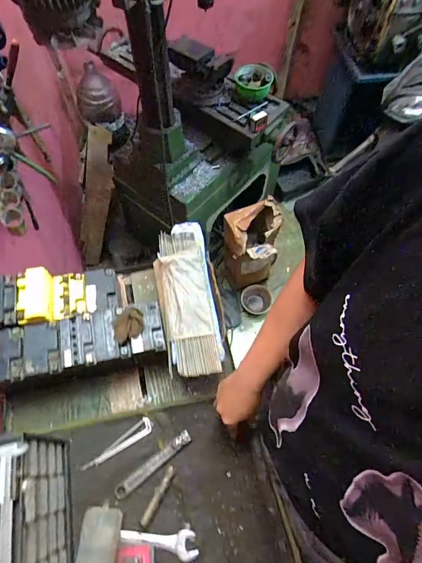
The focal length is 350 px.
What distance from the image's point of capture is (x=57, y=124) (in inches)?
66.64

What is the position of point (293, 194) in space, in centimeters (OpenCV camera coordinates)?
(43.9, -45.8, 185.7)

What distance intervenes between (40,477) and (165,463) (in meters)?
0.228

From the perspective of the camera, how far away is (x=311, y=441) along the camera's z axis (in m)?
0.568

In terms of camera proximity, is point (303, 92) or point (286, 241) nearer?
point (286, 241)

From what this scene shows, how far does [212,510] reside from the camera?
0.662 m

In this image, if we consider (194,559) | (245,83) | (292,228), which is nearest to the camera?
(194,559)

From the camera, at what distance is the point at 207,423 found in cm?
72.4

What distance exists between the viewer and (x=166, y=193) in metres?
1.287

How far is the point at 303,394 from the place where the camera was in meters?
0.426

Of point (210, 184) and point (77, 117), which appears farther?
point (77, 117)

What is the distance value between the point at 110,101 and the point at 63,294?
1.350 meters

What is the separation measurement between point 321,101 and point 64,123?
4.374 feet

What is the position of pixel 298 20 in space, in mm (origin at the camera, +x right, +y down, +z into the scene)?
(404, -1202, 1619)

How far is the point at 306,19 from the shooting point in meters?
1.594

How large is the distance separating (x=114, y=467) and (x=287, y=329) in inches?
17.40

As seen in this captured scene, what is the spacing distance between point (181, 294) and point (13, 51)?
20.69 inches

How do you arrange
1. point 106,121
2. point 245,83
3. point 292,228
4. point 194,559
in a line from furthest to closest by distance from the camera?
1. point 106,121
2. point 292,228
3. point 245,83
4. point 194,559

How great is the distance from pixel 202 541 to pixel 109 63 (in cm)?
168.6

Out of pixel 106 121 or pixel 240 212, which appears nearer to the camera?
pixel 240 212

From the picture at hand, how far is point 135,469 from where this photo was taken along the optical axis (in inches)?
27.07

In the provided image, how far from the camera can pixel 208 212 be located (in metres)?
1.430

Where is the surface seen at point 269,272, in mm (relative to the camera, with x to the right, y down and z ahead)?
(274, -41, 1645)
